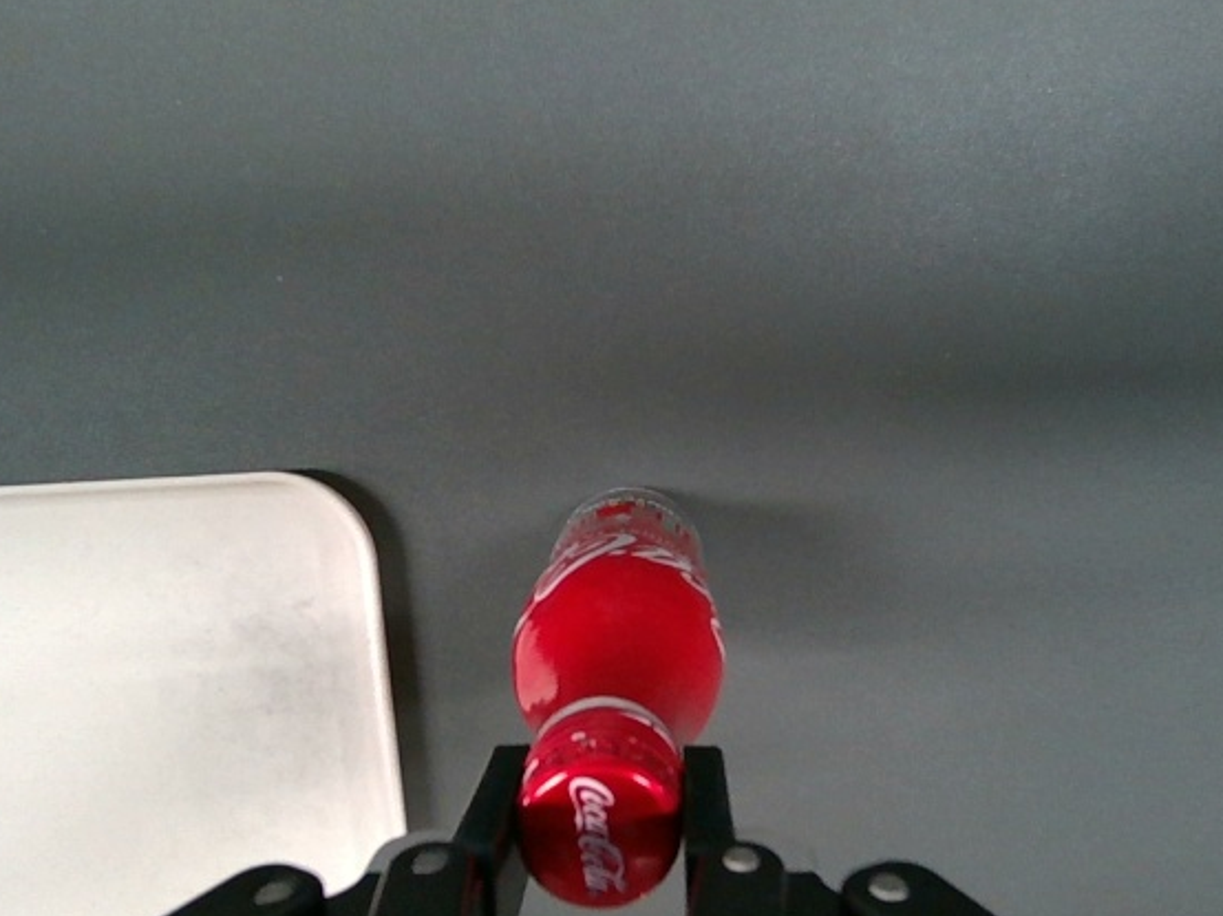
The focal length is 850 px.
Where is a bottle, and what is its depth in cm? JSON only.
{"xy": [617, 652], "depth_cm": 16.9}
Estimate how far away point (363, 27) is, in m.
0.272
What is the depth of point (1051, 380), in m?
0.302
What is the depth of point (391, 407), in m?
0.293
